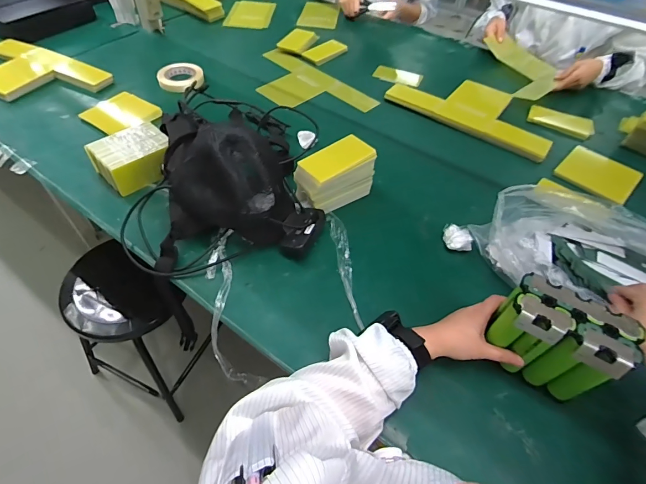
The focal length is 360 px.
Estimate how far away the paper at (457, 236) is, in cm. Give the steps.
Opposite edges: (442, 238), (473, 238)
Real size ≈ 5.8 cm
Size in the image = 473 − 442 = 31 px
Distance = focal length × real size ÷ size in the image = 360 × 5.8 ÷ 31 = 67.4 cm
